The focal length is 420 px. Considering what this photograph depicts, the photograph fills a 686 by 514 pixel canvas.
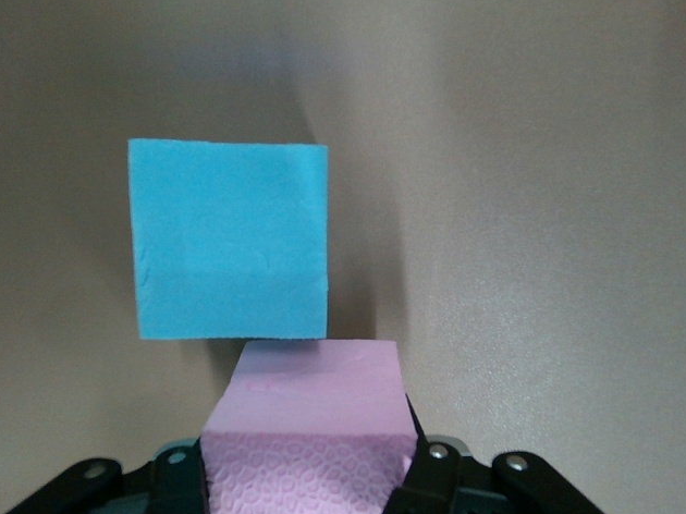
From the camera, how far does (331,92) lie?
0.179m

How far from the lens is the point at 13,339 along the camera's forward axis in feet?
0.661

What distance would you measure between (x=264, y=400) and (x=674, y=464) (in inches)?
7.62

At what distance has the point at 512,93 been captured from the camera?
0.175m

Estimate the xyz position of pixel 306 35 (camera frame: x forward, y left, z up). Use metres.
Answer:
(0.177, 0.015, 0.093)

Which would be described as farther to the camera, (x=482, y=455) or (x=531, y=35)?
(x=482, y=455)

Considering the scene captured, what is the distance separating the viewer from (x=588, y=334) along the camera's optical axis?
7.29 inches

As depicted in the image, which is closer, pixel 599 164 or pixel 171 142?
pixel 171 142

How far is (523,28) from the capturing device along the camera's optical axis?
172 millimetres

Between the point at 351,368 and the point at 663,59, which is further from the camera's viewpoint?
the point at 663,59

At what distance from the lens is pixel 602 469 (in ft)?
0.632

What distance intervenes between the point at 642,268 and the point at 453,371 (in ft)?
0.307

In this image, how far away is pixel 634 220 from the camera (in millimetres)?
178

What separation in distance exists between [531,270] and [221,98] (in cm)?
15.4

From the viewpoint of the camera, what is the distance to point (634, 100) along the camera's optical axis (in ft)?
0.565

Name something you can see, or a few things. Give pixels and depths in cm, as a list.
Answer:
- blue block (230,240): 12.5 cm
- pale pink block (313,453): 11.1 cm

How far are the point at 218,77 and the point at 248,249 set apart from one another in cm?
9.7

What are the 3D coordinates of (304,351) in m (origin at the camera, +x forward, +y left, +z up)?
(0.163, 0.015, -0.036)
